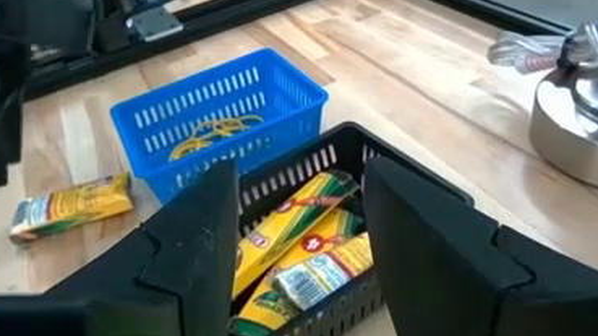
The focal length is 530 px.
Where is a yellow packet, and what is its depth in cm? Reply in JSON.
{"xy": [54, 213], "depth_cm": 40.3}
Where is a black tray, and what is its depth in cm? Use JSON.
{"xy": [341, 150], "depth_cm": 36.7}
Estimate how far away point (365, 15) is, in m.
0.641
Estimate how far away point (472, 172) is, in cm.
38.2
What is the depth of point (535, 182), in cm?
36.1
